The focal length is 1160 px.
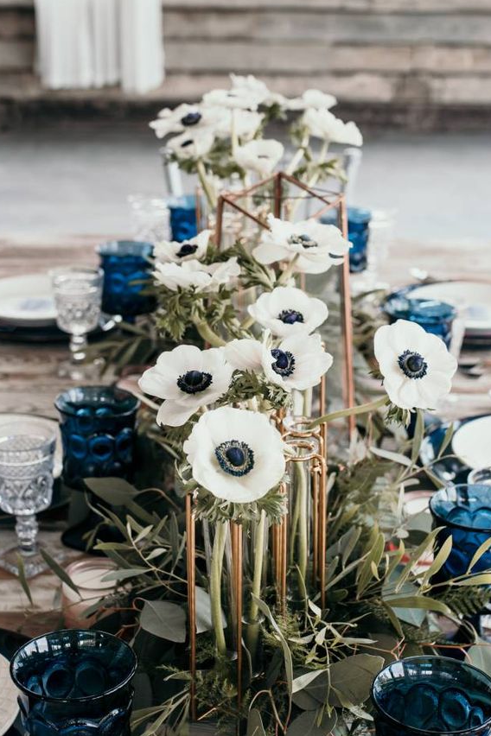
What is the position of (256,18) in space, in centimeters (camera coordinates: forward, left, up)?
(575, -5, 173)

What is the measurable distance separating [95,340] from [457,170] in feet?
13.0

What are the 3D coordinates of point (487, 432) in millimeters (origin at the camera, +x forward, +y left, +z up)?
(1471, -306, -82)

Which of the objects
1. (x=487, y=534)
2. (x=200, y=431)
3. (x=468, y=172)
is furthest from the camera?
(x=468, y=172)

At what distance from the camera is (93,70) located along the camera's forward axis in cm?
567

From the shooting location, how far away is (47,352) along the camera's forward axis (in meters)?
1.78

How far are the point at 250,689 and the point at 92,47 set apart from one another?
5.17m

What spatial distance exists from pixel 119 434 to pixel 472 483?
380 mm

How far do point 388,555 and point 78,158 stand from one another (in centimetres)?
488

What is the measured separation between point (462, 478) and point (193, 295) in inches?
13.4

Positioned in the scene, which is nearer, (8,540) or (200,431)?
(200,431)

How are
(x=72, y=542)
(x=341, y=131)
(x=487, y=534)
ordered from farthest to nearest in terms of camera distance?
(x=341, y=131)
(x=72, y=542)
(x=487, y=534)

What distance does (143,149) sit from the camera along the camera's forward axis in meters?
5.71

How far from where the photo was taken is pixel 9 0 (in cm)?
569

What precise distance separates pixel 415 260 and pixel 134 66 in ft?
12.0

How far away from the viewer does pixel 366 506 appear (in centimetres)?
102

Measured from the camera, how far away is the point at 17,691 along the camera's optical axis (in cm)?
92

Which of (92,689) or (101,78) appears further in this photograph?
(101,78)

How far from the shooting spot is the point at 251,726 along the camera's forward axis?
2.47 ft

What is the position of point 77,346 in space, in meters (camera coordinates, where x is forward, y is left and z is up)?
(1.74, 0.25, 0.03)

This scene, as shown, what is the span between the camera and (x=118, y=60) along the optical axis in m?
5.70

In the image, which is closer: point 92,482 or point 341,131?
point 92,482

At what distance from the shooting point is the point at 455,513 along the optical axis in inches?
39.9
